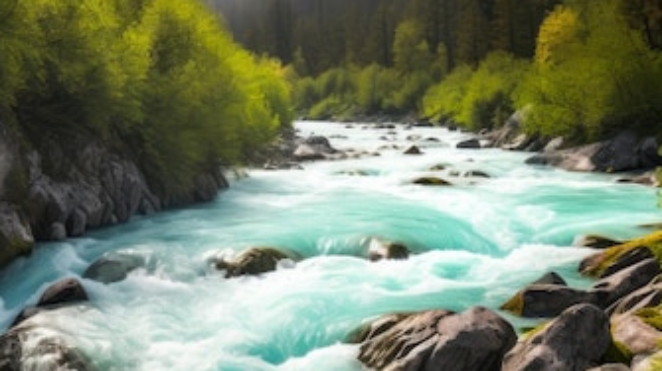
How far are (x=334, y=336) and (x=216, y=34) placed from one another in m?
32.6

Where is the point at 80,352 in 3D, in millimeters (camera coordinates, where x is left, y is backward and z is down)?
(5947, -15790, 3958)

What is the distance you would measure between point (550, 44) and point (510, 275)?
131ft

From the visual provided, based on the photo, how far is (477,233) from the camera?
2848 cm

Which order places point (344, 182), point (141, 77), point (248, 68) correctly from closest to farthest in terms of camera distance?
point (141, 77) → point (344, 182) → point (248, 68)

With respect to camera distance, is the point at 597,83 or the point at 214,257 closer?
the point at 214,257

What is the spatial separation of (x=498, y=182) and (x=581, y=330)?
88.9 ft

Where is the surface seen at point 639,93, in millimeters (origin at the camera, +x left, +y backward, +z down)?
(-18007, -43750, -5349)

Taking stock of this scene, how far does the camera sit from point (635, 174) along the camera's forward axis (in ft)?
134

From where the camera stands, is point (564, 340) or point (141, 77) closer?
point (564, 340)

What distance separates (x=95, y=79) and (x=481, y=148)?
120ft

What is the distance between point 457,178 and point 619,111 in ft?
35.6

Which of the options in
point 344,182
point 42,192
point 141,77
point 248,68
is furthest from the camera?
point 248,68

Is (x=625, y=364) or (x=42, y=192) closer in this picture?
(x=625, y=364)

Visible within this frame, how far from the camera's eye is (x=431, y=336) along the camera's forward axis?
15.3 metres

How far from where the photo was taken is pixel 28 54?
1061 inches

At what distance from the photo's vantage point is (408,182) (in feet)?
136

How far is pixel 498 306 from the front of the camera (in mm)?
19359

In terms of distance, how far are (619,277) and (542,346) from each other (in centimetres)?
622

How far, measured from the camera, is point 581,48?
47.9 meters

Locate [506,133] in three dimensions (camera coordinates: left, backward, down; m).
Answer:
(-14.54, -60.72, -4.31)

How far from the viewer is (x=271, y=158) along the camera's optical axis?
54536mm

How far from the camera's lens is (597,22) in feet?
168
